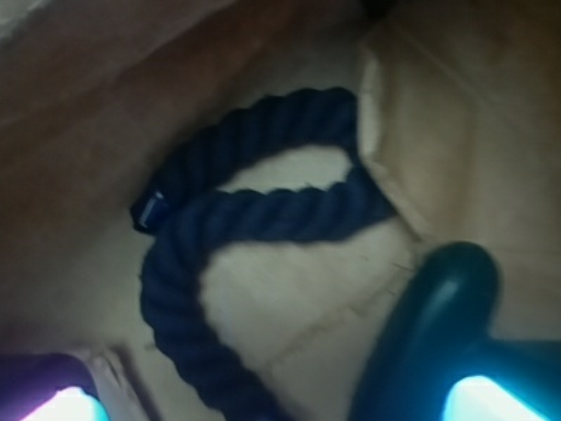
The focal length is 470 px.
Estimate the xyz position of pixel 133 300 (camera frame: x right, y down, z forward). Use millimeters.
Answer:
(-49, 30, 153)

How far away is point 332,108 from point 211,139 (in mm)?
39

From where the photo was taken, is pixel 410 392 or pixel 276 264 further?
pixel 276 264

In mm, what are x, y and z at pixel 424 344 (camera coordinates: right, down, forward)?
(39, 36, 124)

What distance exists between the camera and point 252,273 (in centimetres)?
15.6

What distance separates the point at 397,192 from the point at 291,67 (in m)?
0.057

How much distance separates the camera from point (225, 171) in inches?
5.84

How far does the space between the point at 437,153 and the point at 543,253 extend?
1.85 inches

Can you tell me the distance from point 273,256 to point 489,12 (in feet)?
0.326

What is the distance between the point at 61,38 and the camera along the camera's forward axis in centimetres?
8.3

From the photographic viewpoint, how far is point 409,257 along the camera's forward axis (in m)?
0.153

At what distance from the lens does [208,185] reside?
0.483 ft

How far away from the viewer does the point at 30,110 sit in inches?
4.13

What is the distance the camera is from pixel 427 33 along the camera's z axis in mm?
150

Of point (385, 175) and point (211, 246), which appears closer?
point (385, 175)

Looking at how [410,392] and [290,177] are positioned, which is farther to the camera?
[290,177]

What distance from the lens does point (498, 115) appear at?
0.152 m

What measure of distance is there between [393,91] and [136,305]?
0.109 metres

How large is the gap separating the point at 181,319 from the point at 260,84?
0.080 meters

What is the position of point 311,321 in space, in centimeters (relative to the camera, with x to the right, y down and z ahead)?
(1.0, 3.6, 15.3)

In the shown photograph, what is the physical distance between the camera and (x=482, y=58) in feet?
0.480
